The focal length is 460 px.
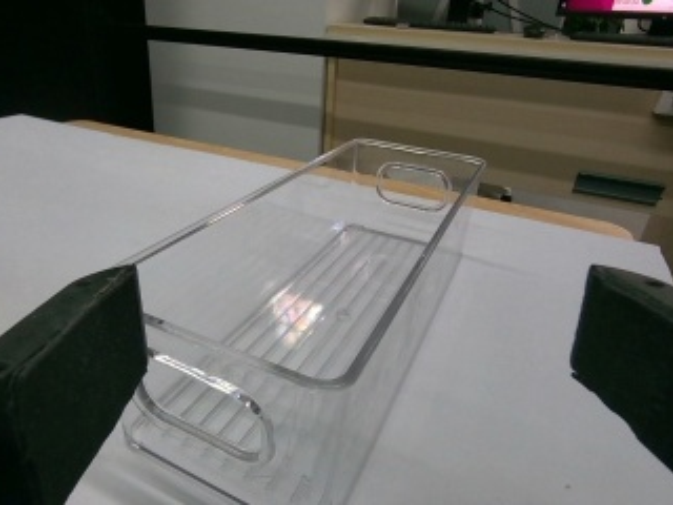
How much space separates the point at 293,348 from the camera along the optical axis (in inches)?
9.45

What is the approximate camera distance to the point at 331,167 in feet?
1.061

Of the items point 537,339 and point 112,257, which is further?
point 112,257

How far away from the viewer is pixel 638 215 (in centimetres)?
133.8

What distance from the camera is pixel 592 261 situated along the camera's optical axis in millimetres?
361

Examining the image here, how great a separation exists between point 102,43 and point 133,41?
11.0 centimetres

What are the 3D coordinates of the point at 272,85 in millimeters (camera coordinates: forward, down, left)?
(1597, -589, 227)

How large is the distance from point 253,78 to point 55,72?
2.164 ft

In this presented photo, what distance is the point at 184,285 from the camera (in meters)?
0.200

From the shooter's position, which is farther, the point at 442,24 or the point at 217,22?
the point at 442,24

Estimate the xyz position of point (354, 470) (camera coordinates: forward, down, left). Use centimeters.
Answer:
(16.4, 7.8, -0.6)

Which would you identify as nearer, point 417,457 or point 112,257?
point 417,457

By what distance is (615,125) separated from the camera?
4.144ft

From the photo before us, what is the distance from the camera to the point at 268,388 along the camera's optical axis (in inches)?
5.09

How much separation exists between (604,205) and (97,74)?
1652 millimetres

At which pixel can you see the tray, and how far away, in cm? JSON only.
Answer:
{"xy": [314, 306], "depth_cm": 27.7}

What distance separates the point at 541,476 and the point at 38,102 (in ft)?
5.814

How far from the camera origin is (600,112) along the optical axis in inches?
49.73
